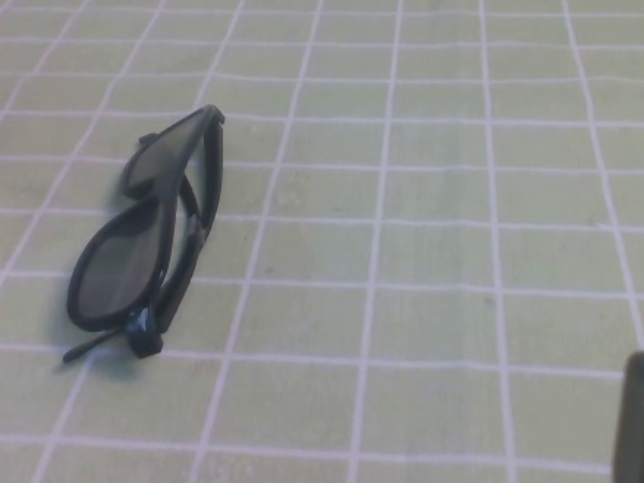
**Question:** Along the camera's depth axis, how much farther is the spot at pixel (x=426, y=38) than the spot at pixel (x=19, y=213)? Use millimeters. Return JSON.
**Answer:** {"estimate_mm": 116}

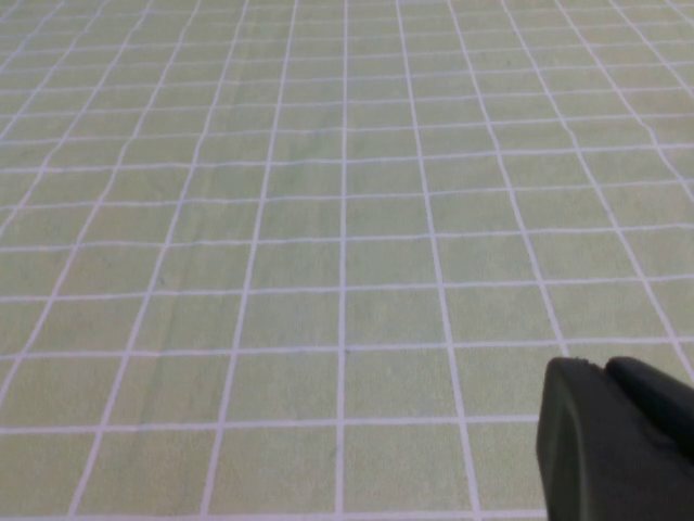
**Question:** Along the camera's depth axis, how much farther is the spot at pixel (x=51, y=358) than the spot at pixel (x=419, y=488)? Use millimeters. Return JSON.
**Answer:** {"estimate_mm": 63}

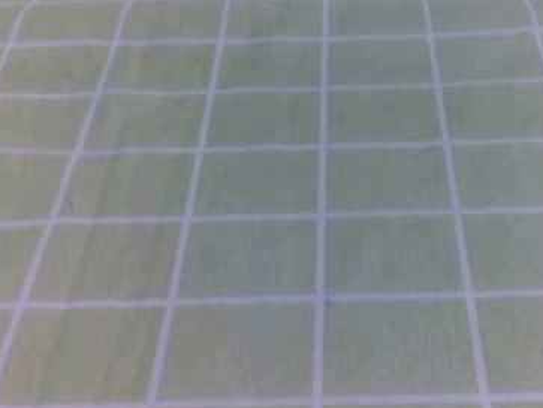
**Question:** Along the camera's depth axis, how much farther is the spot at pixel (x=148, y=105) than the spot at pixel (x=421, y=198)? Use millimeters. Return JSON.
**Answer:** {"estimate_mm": 64}

